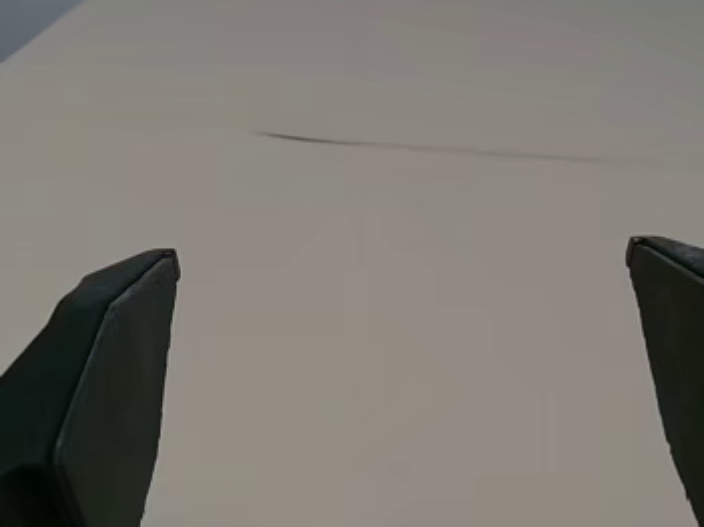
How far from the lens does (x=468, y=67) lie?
550mm

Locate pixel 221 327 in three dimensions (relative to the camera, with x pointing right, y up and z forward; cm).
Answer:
(-4.7, -2.3, 28.6)

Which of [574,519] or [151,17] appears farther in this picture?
[151,17]

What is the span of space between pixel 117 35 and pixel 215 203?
0.265 meters

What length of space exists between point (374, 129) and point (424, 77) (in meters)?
0.098

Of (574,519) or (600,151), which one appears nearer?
(574,519)

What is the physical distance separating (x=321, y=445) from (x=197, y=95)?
297 mm

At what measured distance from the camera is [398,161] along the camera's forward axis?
0.419m

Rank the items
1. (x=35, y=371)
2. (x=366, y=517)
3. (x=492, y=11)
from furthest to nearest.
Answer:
(x=492, y=11) > (x=366, y=517) > (x=35, y=371)

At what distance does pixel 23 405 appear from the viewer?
8.3 cm

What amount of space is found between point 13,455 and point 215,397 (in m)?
0.180

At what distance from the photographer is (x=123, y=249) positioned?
0.325m

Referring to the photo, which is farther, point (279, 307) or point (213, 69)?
point (213, 69)

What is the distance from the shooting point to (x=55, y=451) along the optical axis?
0.255 ft

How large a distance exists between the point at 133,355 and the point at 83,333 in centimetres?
1.1

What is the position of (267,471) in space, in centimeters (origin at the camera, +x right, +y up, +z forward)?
(-2.4, -6.0, 23.0)

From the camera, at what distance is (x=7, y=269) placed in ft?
1.003

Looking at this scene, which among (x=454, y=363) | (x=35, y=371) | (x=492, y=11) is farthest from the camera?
(x=492, y=11)

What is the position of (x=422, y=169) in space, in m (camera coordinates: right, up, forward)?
(0.037, 0.050, 0.414)

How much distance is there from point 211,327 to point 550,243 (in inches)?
6.34

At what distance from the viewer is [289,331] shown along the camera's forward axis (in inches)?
11.36

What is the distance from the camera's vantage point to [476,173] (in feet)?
1.357

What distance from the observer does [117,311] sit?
3.92 inches
